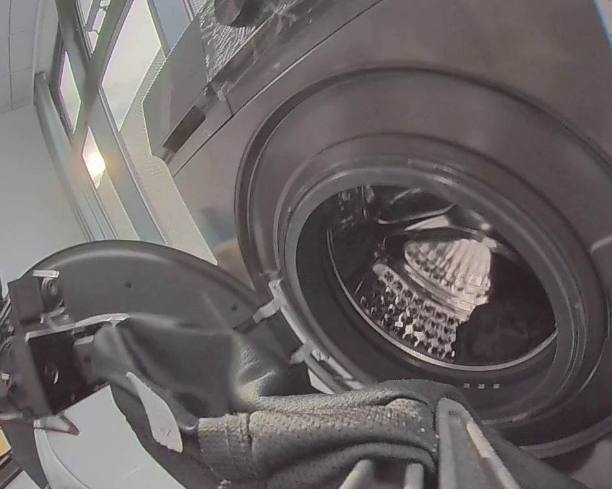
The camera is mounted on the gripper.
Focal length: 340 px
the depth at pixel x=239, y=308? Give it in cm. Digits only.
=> 43.1
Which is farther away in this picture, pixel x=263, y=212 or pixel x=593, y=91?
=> pixel x=263, y=212
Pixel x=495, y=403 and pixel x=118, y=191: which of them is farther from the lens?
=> pixel x=118, y=191
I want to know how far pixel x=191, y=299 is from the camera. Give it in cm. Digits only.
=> 41.9
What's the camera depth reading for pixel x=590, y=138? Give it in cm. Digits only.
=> 13.7
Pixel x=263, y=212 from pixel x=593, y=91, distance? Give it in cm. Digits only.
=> 33.5
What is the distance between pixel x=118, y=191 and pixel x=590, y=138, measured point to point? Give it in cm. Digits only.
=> 300.6
